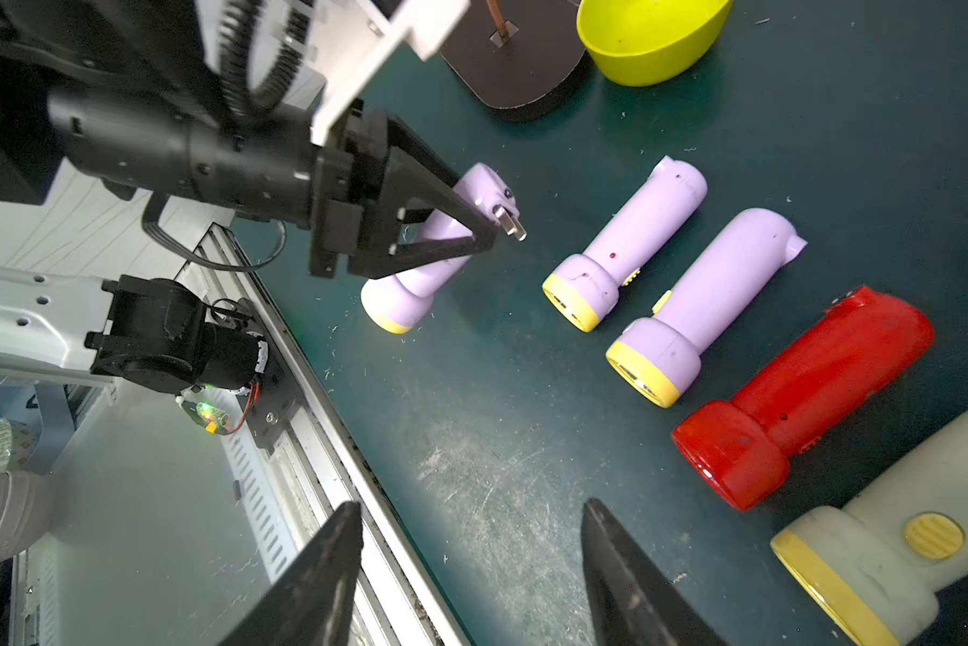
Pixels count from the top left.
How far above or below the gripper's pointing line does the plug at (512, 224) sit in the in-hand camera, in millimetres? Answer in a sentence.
You need 34 mm up.
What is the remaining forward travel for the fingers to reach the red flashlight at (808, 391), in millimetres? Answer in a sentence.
I'd say 83 mm.
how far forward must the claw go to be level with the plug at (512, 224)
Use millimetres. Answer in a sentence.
That'd be 164 mm.
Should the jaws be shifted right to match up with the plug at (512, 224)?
Yes
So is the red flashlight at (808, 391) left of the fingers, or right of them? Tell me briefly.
My answer: right.
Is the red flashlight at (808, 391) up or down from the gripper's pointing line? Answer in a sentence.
It's down.
